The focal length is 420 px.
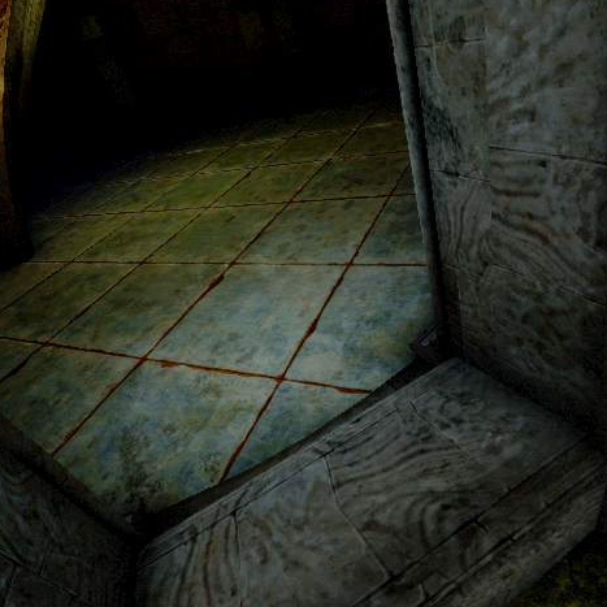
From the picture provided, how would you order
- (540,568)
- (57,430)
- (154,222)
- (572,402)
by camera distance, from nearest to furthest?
(572,402)
(540,568)
(57,430)
(154,222)

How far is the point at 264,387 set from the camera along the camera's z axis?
2.39 metres

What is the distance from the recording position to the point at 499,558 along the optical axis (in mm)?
1232

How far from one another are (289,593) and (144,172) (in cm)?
714

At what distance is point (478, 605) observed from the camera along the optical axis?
53.3 inches

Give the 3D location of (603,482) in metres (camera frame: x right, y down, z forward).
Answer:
(1.02, 0.61, 1.33)

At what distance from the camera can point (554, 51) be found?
81 cm

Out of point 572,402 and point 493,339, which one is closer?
point 572,402

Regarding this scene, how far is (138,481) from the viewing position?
85.1 inches

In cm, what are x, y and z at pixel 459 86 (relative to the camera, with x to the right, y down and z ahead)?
(41, -57, 104)

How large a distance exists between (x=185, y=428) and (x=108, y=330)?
57.3 inches

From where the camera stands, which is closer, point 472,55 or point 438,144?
point 472,55

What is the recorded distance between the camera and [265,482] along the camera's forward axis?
5.29 feet

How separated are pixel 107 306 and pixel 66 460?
161 cm

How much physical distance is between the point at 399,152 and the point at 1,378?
4228 mm

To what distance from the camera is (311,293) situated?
2976 millimetres

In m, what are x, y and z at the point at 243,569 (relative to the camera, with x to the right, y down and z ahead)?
(-0.19, 0.86, 1.39)

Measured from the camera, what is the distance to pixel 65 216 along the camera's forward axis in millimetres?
6373

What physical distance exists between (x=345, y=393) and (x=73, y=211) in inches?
232

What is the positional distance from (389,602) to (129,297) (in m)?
3.24

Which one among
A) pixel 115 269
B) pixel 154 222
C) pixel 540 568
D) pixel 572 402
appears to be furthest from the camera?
pixel 154 222

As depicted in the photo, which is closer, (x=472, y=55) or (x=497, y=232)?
(x=472, y=55)

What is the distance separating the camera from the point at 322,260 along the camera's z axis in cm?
328
